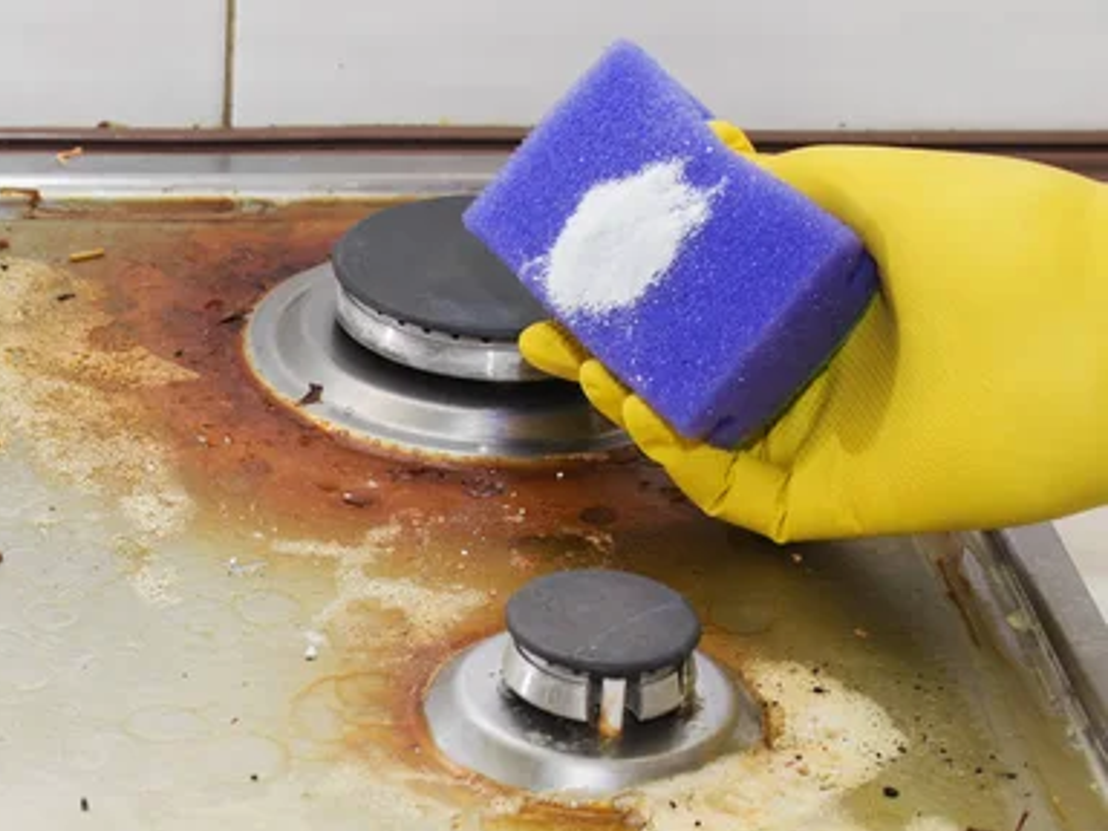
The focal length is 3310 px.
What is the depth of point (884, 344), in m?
0.89
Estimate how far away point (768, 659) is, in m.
0.88
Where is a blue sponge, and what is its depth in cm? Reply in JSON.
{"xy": [673, 252], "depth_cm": 88.3}
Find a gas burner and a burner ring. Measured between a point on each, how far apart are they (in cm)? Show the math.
Gas burner: pixel (419, 344), depth ≈ 97.0 cm
Burner ring: pixel (408, 393), depth ≈ 97.5 cm
Gap across the image ≈ 1.4 cm
Depth gap = 97.5 − 97.0 = 0.5 cm
Straight-line distance = √(gap across the image² + depth gap²) = √(1.4² + 0.5²) = 1.5 cm
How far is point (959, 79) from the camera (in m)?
1.11
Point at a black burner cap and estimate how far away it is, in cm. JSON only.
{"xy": [434, 272], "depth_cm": 98.3}
